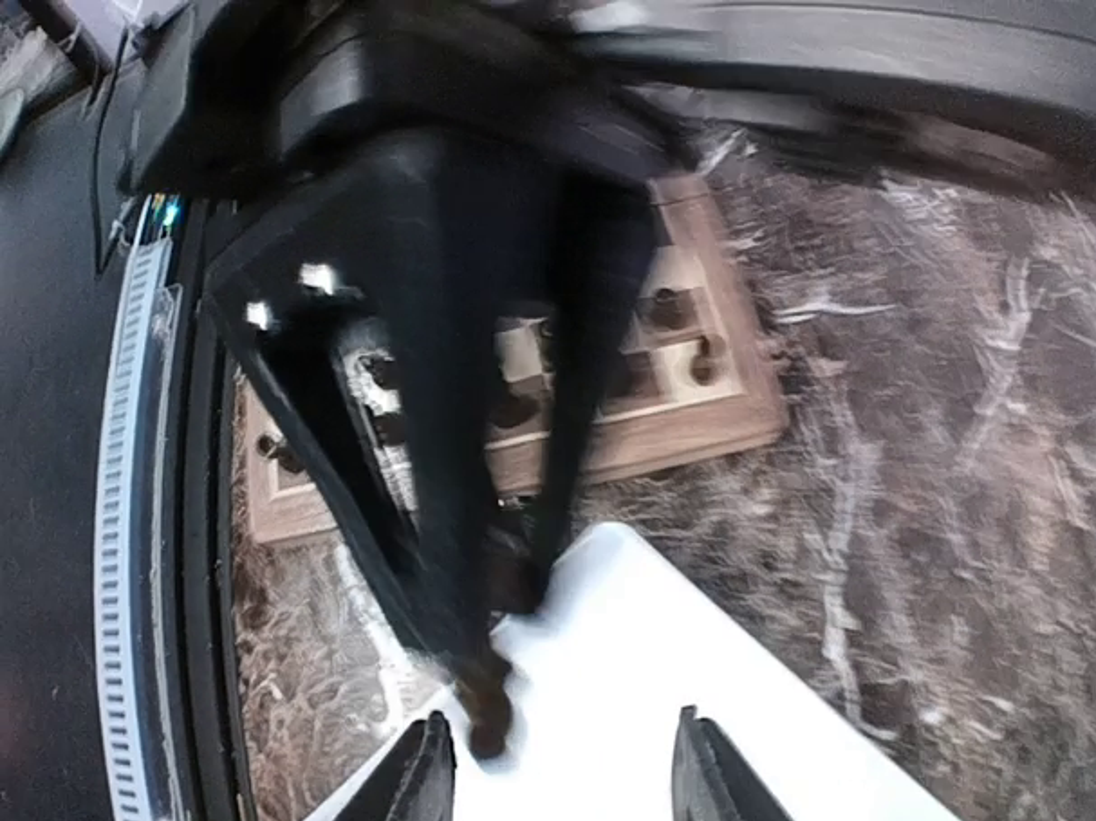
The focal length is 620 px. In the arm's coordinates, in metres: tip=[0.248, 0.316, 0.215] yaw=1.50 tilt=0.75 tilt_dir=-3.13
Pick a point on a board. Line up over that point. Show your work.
Board: at (692, 397)
Spot straight below the gripper: (600, 663)
Offset right in the image ≈ 0.048 m
Offset up in the image ≈ 0.127 m
Image right, in the arm's axes = (cos(yaw), sin(yaw)) = (cos(1.50), sin(1.50)) = (0.071, 0.997)
Image up, in the arm's axes = (-sin(yaw), cos(yaw)) = (-0.997, 0.071)
Move = offset right × image right + offset up × image up = 0.048 × (0.071, 0.997) + 0.127 × (-0.997, 0.071) = (-0.123, 0.057) m
Goal = tip + move = (0.248, 0.316) + (-0.123, 0.057) = (0.125, 0.373) m
Distance to move = √((-0.123)² + 0.057²) = 0.136 m
Lined up before moving (within 0.02 m)? 0.136 ≥ 0.02, so no
